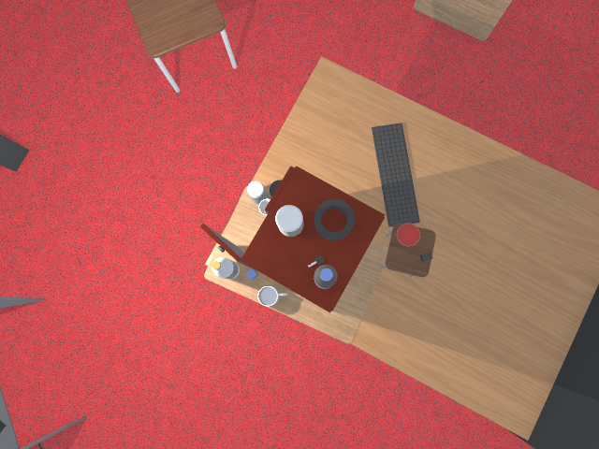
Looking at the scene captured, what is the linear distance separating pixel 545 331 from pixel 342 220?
109.8cm

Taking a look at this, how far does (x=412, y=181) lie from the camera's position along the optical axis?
2.031 m

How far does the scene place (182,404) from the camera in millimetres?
2703

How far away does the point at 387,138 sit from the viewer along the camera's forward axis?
205.8cm

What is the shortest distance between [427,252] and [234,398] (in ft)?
5.035

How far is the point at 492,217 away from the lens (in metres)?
2.012

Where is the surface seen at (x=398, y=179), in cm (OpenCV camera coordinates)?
(41.3, -19.0, 203.1)

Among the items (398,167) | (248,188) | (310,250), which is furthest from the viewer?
(398,167)

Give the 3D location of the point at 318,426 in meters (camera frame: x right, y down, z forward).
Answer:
(0.105, 1.106, 2.665)

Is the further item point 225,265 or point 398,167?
point 398,167

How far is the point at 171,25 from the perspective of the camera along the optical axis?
8.357ft

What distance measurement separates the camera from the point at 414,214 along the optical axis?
2.006 m

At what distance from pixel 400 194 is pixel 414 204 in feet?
0.235

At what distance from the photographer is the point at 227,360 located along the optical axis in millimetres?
2732

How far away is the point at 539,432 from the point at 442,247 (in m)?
0.779

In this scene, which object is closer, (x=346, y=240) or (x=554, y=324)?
(x=346, y=240)

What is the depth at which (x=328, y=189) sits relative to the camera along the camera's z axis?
4.672 feet
